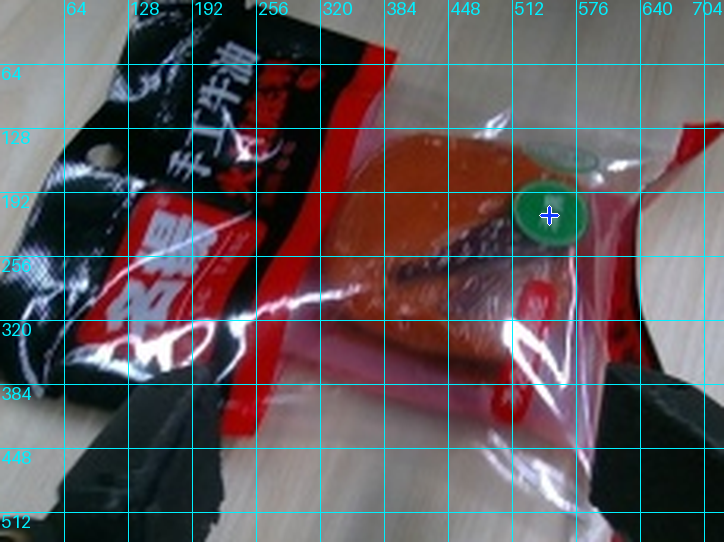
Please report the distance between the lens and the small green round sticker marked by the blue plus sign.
About 15.4 cm from the camera.
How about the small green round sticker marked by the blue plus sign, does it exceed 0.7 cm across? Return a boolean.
true
